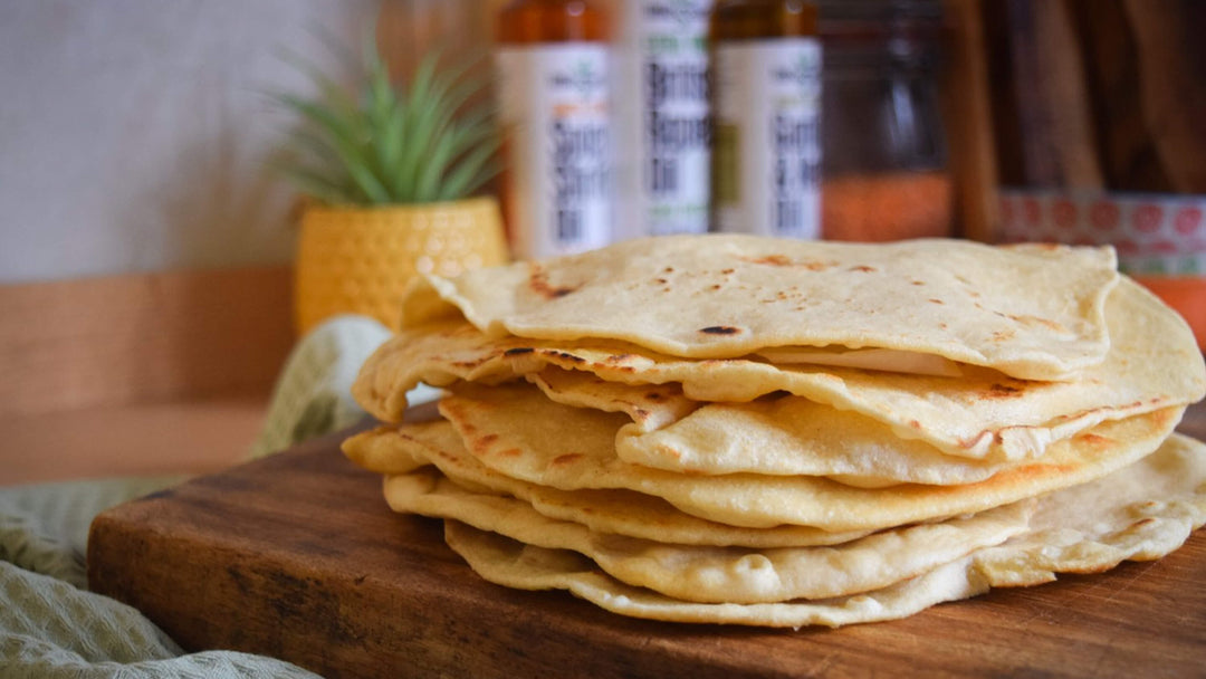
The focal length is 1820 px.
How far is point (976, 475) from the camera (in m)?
0.452
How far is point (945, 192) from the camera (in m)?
0.836
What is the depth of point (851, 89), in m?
0.828
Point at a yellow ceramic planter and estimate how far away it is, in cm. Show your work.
Location: (388, 254)
Edges: (296, 280), (500, 220)
Apparent size = sqrt((500 - 296)^2 + (280 - 220)^2) = 213 px
Real size: about 8.5 cm
Distance = focal length * real size / apparent size = 1820 * 8.5 / 213 = 72.6 cm
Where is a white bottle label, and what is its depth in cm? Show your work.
Location: (557, 146)
Edges: (553, 45), (562, 252)
Apparent size = sqrt((562 - 553)^2 + (252 - 45)^2) = 207 px
Real size: about 8.4 cm
Distance = focal length * real size / apparent size = 1820 * 8.4 / 207 = 73.9 cm
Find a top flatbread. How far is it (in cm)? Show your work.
Location: (803, 302)
Edges: (412, 292), (1102, 306)
Apparent size = sqrt((1102 - 412)^2 + (306 - 292)^2) = 690 px
Real size: about 18.8 cm
Distance = focal length * real size / apparent size = 1820 * 18.8 / 690 = 49.6 cm
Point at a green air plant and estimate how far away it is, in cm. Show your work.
Location: (393, 136)
Edges: (283, 151), (495, 130)
Apparent size = sqrt((495 - 283)^2 + (151 - 130)^2) = 213 px
Real size: about 8.8 cm
Distance = focal length * real size / apparent size = 1820 * 8.8 / 213 = 75.2 cm
